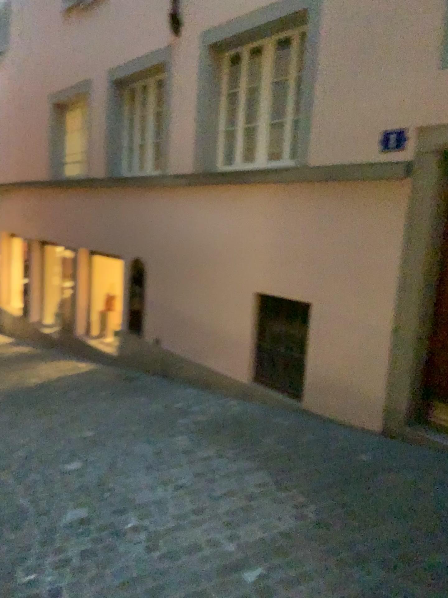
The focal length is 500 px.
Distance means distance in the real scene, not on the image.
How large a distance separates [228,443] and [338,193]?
86.4 inches

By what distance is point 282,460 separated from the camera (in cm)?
345

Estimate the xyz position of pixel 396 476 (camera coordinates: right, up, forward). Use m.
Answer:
(1.09, -1.16, 3.15)

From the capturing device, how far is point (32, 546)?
7.91 ft

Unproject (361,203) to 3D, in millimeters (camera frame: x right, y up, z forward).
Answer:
(1104, 710, 3994)

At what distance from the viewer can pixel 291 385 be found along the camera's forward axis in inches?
184

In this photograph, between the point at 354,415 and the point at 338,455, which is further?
the point at 354,415

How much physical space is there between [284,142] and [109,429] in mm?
3103

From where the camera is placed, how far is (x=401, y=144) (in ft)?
12.2

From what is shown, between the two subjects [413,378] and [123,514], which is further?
[413,378]

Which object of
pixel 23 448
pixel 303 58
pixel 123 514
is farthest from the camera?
pixel 303 58

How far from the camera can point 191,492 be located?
9.73ft

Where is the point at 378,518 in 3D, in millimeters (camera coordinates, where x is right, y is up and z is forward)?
(813, -1186, 2631)

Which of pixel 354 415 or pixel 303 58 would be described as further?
pixel 303 58

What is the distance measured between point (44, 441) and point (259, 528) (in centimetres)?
210

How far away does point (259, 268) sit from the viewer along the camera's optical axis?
4.91 m

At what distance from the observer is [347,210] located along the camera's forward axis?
161 inches

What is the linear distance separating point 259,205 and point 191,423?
83.8 inches

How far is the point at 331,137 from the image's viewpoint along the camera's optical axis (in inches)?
165

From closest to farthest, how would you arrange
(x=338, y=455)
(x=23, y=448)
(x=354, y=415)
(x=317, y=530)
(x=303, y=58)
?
(x=317, y=530) < (x=338, y=455) < (x=23, y=448) < (x=354, y=415) < (x=303, y=58)

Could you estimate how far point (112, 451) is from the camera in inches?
145

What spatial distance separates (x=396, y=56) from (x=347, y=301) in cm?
189

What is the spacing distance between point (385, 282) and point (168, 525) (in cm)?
237
